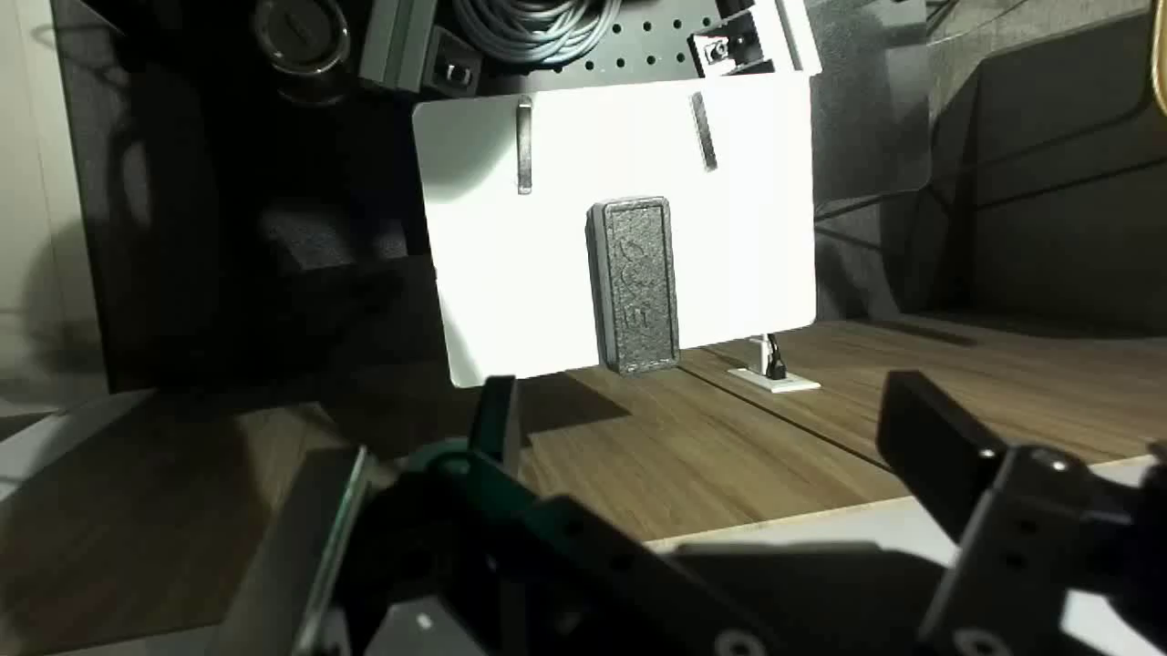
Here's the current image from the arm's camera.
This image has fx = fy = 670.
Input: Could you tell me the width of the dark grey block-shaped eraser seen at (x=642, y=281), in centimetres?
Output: Approximately 6.1 centimetres.
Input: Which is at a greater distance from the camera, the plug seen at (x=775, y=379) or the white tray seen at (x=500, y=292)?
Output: Farther: the plug
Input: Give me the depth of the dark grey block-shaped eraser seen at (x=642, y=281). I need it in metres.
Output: About 0.487 metres.
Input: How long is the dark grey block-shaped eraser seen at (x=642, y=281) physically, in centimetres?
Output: I'd say 12.7 centimetres.
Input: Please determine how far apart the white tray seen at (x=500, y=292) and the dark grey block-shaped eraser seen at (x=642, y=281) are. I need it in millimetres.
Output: About 103 millimetres apart.
